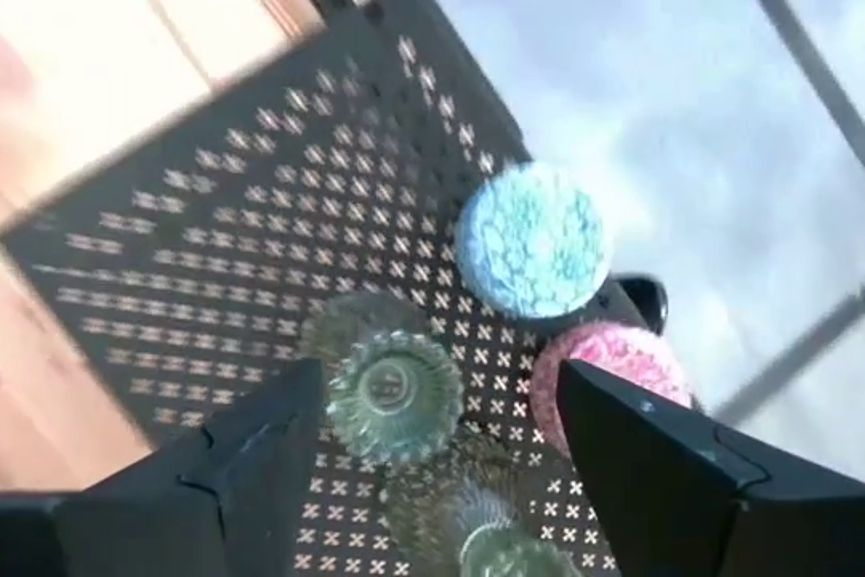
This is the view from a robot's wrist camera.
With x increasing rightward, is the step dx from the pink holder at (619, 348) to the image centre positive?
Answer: no
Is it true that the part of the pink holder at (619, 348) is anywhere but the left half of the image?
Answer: yes
